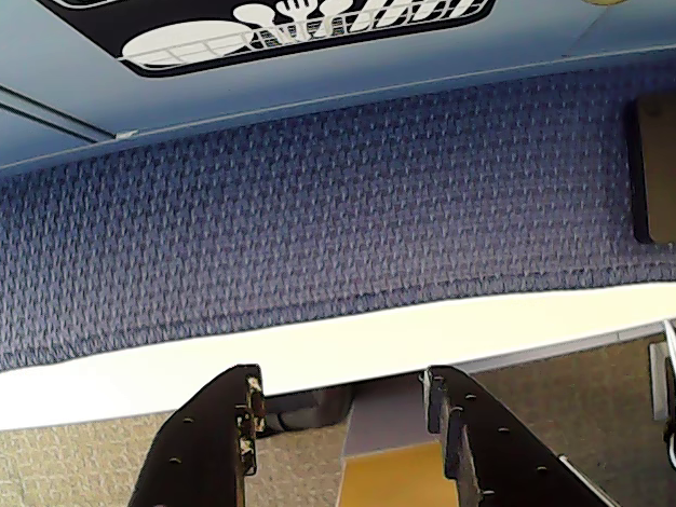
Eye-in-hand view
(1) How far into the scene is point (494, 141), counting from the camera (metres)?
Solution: 0.325 metres
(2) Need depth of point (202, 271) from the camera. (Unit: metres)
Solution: 0.340 metres
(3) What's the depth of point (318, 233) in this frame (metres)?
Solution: 0.333 metres
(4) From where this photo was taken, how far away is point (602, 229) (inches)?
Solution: 12.8 inches
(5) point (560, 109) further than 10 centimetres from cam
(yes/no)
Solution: yes
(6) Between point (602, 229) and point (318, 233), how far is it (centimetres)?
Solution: 13.4 centimetres
